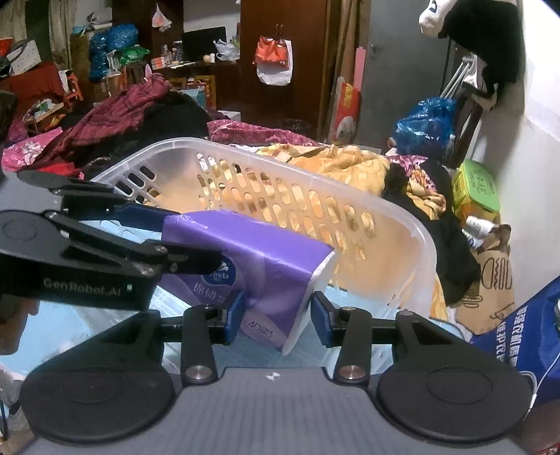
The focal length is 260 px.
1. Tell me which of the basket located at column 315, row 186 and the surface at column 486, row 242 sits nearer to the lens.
The basket located at column 315, row 186, I think.
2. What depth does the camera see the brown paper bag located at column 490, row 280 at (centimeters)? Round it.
62 cm or so.
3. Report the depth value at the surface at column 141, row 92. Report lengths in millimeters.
I'd estimate 1058 mm.
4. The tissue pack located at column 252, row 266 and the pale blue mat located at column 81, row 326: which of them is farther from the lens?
It's the pale blue mat.
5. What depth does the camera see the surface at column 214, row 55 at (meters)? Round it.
Estimated at 2.07 m.
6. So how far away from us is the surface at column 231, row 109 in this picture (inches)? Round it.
Close to 90 in.
